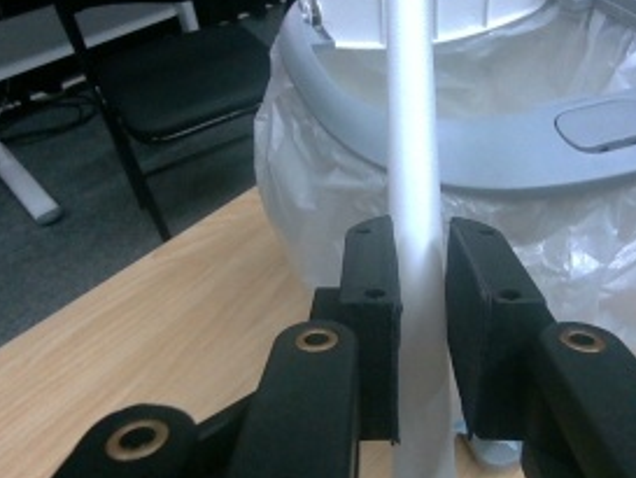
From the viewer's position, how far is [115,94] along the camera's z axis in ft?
3.55

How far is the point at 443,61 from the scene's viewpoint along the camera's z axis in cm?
31.8

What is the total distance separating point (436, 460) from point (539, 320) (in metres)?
0.04

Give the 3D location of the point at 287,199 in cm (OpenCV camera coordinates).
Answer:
(-1.3, -1.7, 22.4)

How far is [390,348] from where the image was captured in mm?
77

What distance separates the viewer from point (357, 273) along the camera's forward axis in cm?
8.5

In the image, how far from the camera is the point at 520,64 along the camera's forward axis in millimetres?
325

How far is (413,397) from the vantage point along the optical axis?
0.318ft

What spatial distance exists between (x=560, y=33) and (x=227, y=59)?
37.87 inches

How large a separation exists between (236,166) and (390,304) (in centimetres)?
153.7

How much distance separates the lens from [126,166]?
3.578 feet

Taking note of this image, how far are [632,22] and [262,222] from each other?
0.37m

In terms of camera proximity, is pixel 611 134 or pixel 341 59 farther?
pixel 341 59

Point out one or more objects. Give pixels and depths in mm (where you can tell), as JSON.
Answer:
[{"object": "pale plastic bag", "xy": [627, 255], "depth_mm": 195}, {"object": "grey ring", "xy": [581, 141]}, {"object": "rod", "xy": [415, 199], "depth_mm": 113}]

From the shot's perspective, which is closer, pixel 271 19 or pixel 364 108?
pixel 364 108

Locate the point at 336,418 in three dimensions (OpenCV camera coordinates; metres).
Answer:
(0.002, 0.020, 0.057)

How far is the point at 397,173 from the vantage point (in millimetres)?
117

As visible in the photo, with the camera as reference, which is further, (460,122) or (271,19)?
(271,19)
